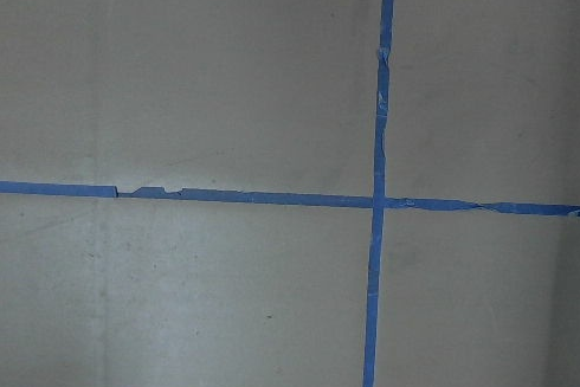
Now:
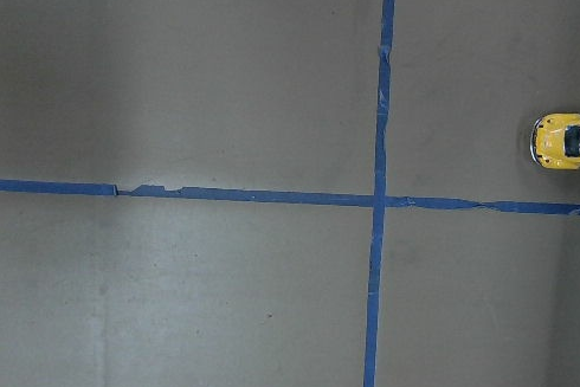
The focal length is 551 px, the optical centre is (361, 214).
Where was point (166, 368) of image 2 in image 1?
[166, 369]
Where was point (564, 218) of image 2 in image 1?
[562, 219]
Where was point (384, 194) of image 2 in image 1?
[383, 195]
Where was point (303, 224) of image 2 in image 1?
[303, 225]
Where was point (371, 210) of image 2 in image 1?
[370, 211]
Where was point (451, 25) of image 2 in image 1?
[450, 27]
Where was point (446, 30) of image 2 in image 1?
[445, 32]
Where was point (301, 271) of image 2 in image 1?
[300, 272]
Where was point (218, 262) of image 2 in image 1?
[218, 263]
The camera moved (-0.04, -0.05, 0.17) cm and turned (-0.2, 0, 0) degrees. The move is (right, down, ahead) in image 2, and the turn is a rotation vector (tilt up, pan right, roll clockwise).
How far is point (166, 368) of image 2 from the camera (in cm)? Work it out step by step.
In image 1: (166, 369)
Lens distortion: small
Corrected for the turn = (166, 369) rotated by (0.2, 0, 0) degrees = (166, 367)
Parallax in y = 367 - 368 = -1 px, too small to triangulate
Depth ≈ 50.9 cm
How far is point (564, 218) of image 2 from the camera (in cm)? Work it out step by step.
In image 1: (562, 219)
Lens distortion: small
Corrected for the turn = (562, 219) rotated by (0.2, 0, 0) degrees = (562, 217)
Parallax in x = 562 - 564 = -2 px, too small to triangulate
Depth ≈ 50.3 cm
